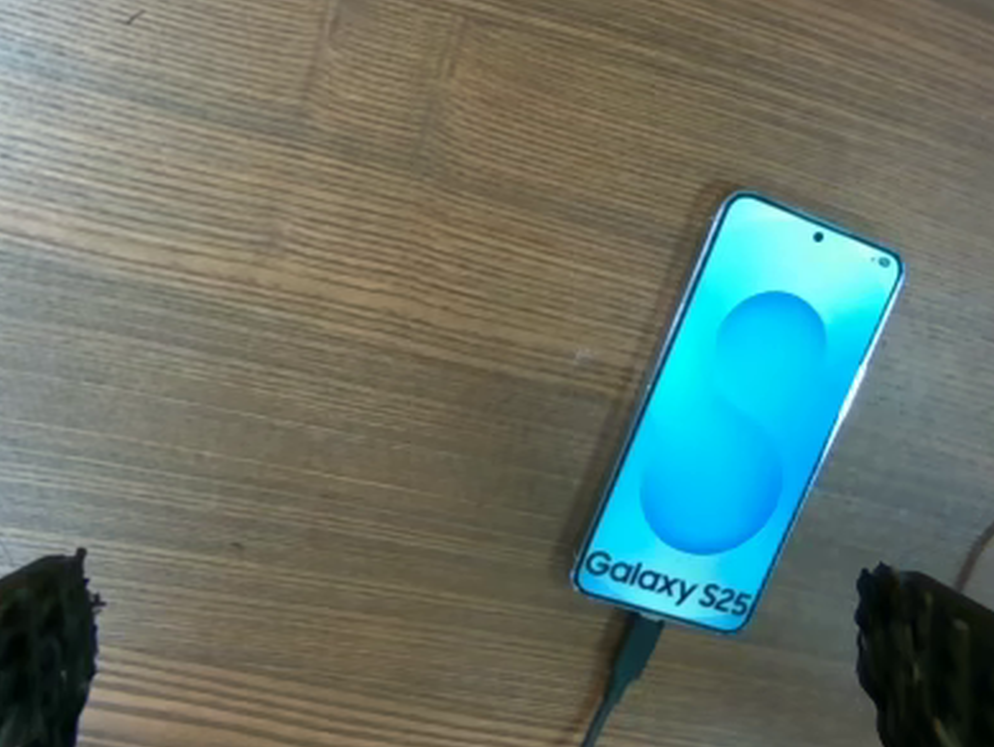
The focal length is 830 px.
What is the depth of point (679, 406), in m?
0.275
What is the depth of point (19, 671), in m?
0.082
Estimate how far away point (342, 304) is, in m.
0.258
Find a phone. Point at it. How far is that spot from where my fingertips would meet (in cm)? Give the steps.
Where the fingertips would meet: at (484, 608), depth ≈ 9.5 cm
Phone: at (793, 284), depth ≈ 27.3 cm
Ahead = object depth - fingertip depth = 27.3 - 9.5 = 17.8 cm
Right of the fingertips ≈ 10.0 cm
Down from the fingertips ≈ -4.4 cm
Distance = √(ahead² + right² + down²) = √(17.8² + 10.0² + (-4.4)²) = 20.9 cm
